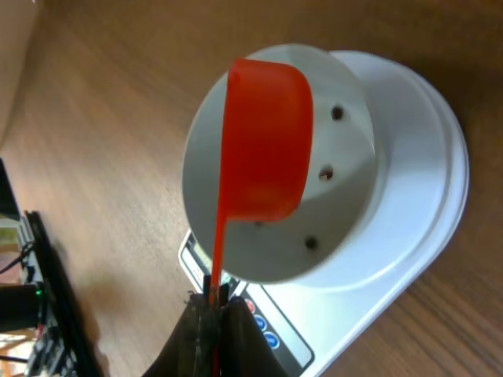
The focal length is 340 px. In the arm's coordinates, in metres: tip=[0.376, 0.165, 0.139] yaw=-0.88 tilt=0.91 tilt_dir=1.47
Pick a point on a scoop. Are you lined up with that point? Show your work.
Scoop: at (266, 130)
Going straight down, the gripper lands at: (368, 281)
Offset right in the image ≈ 0.013 m (measured in the arm's xy plane; from this camera angle, the point appears left of the landing spot)
Offset up in the image ≈ 0.052 m
Image right, in the arm's axes = (cos(yaw), sin(yaw)) = (cos(-0.88), sin(-0.88)) = (0.637, -0.771)
Image up, in the arm's axes = (-sin(yaw), cos(yaw)) = (0.771, 0.637)
Move = offset right · image right + offset up · image up = 0.013 · (0.637, -0.771) + 0.052 · (0.771, 0.637) = (0.048, 0.023) m
New position = tip + move = (0.376, 0.165) + (0.048, 0.023) = (0.424, 0.188) m
Length of the move = √(0.048² + 0.023²) = 0.053 m
Lined up (within 0.02 m)? 0.053 ≥ 0.02, so no
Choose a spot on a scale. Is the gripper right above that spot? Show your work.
Scale: at (321, 266)
Going straight down, the gripper lands at: (368, 281)
Offset right in the image ≈ -0.001 m
Offset up in the image ≈ 0.010 m
Image right, in the arm's axes = (cos(yaw), sin(yaw)) = (cos(-0.88), sin(-0.88)) = (0.637, -0.771)
Image up, in the arm's axes = (-sin(yaw), cos(yaw)) = (0.771, 0.637)
Move = offset right · image right + offset up · image up = -0.001 · (0.637, -0.771) + 0.010 · (0.771, 0.637) = (0.007, 0.007) m
New position = tip + move = (0.376, 0.165) + (0.007, 0.007) = (0.383, 0.172) m
Length of the move = √(0.007² + 0.007²) = 0.010 m
Lined up (within 0.02 m)? 0.010 < 0.02, so yes
